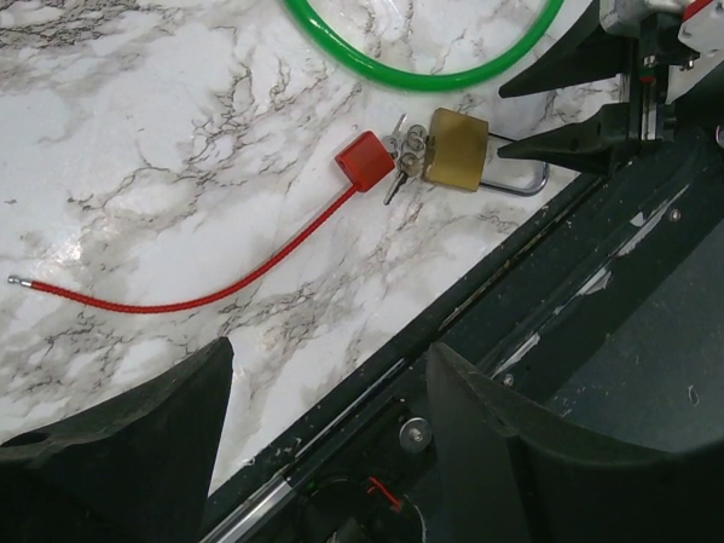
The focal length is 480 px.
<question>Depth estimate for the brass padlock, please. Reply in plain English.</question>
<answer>From where the picture was taken, the brass padlock is about 36.6cm away.</answer>
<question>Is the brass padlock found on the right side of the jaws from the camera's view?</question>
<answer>yes</answer>
